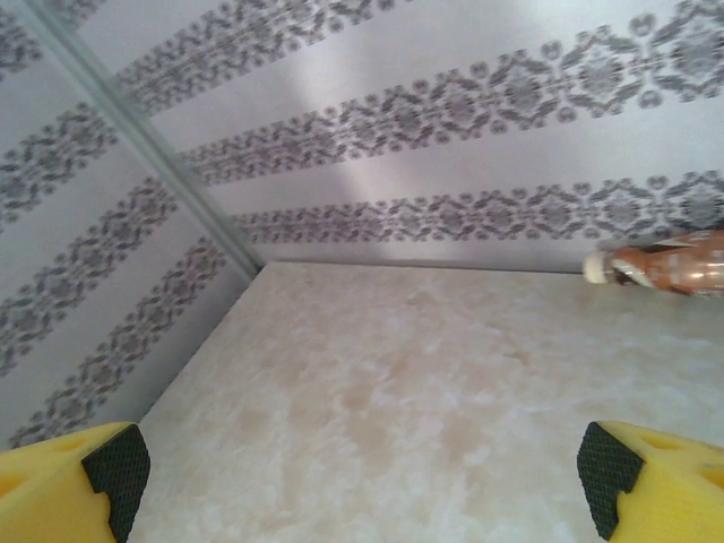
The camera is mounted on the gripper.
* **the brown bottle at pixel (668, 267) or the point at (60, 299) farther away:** The point at (60, 299).
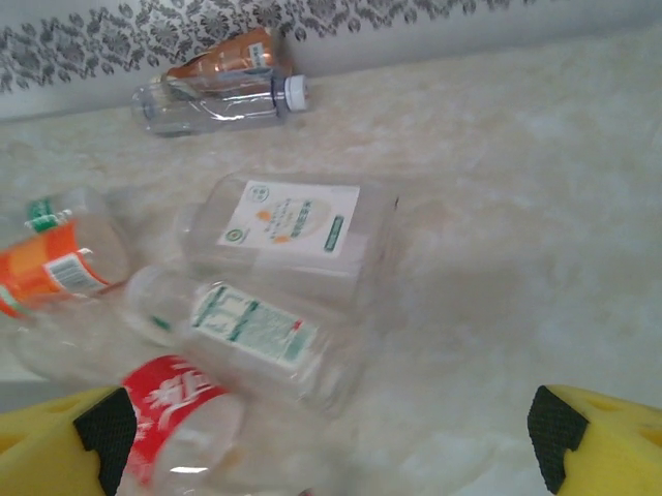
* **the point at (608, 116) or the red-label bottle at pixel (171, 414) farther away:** The point at (608, 116).
